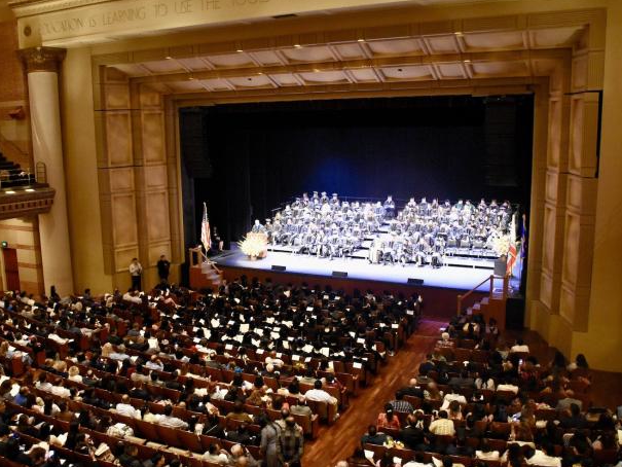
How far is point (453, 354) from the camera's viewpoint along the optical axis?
11525mm

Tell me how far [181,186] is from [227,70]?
483 cm

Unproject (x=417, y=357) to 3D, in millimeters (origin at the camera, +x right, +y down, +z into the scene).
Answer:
(2301, 2666, 13397)

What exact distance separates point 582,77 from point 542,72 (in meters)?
2.12

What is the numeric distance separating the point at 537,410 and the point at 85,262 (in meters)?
14.2

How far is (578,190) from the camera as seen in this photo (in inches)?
484

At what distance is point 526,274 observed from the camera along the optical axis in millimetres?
15091

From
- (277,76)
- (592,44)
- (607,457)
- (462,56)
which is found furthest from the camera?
(277,76)

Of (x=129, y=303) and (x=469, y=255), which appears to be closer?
(x=129, y=303)

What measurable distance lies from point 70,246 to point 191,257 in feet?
11.9

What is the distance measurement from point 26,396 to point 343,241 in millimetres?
12006

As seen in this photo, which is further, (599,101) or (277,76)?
(277,76)

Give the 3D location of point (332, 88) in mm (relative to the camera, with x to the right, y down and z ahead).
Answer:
(582, -3895, 16842)

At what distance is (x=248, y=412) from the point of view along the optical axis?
29.3 ft

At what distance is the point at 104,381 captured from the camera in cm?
988

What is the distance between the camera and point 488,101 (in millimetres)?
15208

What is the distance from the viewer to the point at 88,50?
57.5ft

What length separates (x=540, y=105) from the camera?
14621mm

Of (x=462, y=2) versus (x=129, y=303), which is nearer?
(x=462, y=2)

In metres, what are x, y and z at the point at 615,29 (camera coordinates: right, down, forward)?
(5.50, -3.69, 11.30)

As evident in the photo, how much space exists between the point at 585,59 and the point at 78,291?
15110 millimetres

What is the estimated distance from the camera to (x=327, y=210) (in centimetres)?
2124

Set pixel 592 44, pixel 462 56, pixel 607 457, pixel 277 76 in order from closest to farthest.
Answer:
pixel 607 457
pixel 592 44
pixel 462 56
pixel 277 76
